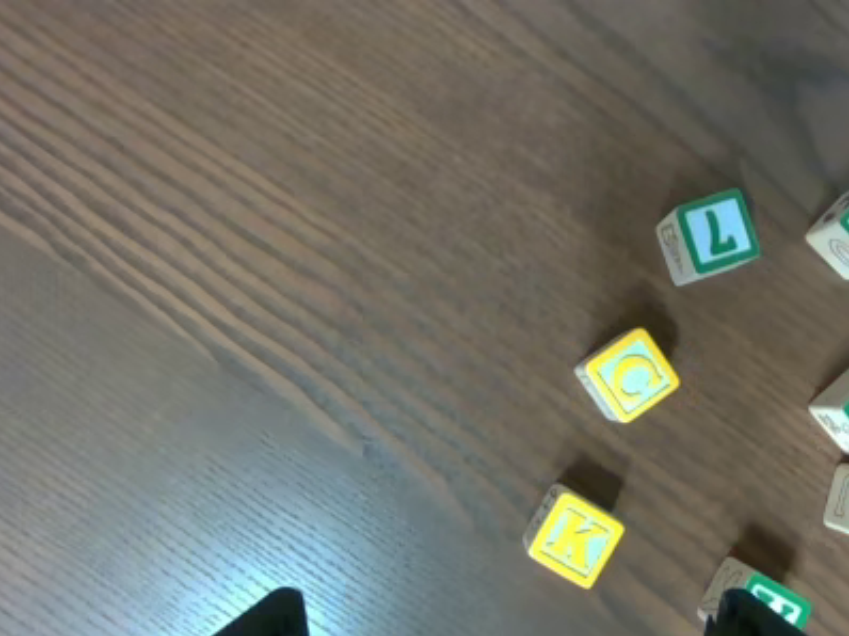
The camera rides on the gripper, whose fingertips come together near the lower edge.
Operator: Which way, and how far, should the hand shift sideways to be centered on the yellow-faced cube located at 630,376?
1: right 52mm
2: left 52mm
Robot: 1: right 52mm
Operator: Determine the axial distance between the fingertips and the yellow-faced cube located at 630,376.
1: 108mm
2: 546mm
3: 318mm
4: 185mm
Robot: 4: 185mm
